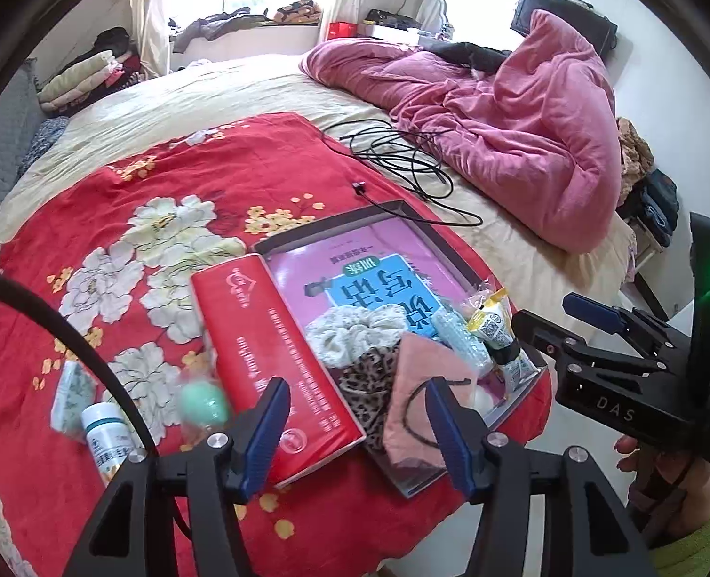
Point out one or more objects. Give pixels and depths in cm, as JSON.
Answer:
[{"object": "red blanket", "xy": [142, 167], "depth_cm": 41.4}, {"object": "red tissue box", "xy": [269, 356], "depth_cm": 19.2}]

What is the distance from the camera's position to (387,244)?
0.385 meters

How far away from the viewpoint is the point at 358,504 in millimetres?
199

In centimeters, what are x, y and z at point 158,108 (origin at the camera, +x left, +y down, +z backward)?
(66.2, -62.7, -66.6)

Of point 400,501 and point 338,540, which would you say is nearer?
point 338,540

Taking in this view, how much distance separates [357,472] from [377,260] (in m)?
0.248

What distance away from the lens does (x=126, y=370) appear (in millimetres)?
228

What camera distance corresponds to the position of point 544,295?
395 mm

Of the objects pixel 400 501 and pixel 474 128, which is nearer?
pixel 400 501

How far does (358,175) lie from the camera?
491 mm

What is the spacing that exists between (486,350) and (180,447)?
0.993 ft

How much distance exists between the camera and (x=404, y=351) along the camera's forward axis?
20.3cm

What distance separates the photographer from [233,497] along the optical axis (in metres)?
0.059

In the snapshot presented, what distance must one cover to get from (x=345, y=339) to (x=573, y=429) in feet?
3.437

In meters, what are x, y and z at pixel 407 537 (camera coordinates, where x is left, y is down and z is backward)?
(-0.048, 0.230, -0.192)

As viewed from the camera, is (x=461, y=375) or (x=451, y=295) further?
(x=451, y=295)

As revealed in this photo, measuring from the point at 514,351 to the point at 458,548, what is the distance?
2.233 ft

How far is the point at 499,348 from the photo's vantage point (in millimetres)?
263
